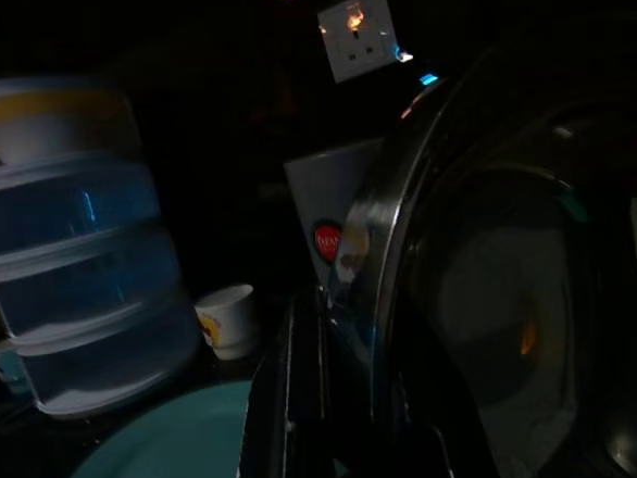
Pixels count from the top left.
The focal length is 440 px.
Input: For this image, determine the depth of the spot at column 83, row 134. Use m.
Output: 0.517m, roughly.
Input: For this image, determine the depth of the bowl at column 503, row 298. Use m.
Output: 0.150m, roughly.
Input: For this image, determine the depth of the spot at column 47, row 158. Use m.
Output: 0.499m, roughly.
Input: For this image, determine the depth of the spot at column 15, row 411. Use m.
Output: 0.644m, roughly.
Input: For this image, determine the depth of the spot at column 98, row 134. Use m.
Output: 0.527m, roughly.
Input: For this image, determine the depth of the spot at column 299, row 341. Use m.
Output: 0.074m, roughly.
